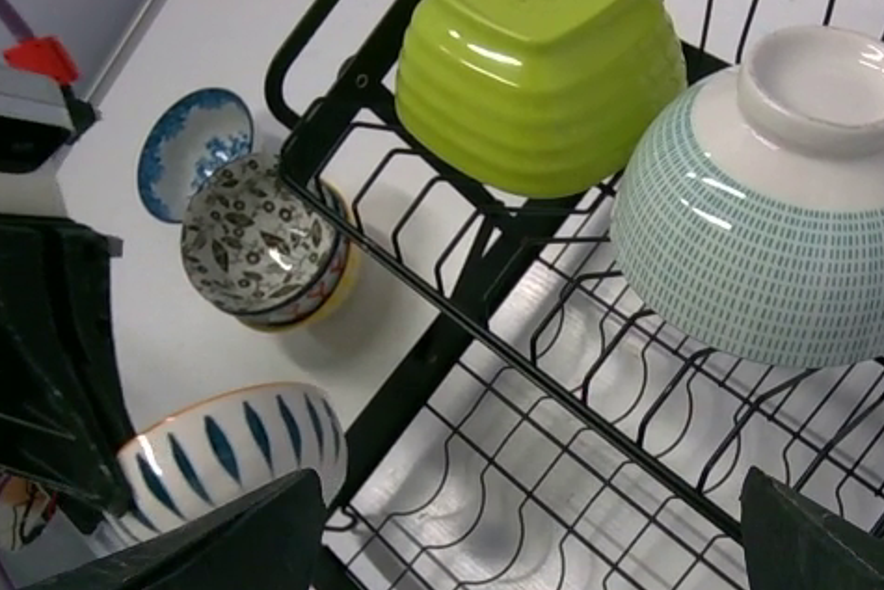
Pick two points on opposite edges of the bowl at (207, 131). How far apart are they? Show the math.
Real size ≈ 11.8 cm
Edges: (140, 197), (241, 99)
Size in the image = √((241 − 140)² + (197 − 99)²) = 141 px
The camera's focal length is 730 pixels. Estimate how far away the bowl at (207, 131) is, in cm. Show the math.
Distance = focal length × real size ÷ size in the image = 730 × 11.8 ÷ 141 = 61.1 cm
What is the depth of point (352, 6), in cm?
63.8
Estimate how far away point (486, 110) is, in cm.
24.5
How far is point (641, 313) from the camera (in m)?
0.444
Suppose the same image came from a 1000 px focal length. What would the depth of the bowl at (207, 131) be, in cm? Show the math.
Distance = focal length × real size ÷ size in the image = 1000 × 11.8 ÷ 141 = 83.7 cm
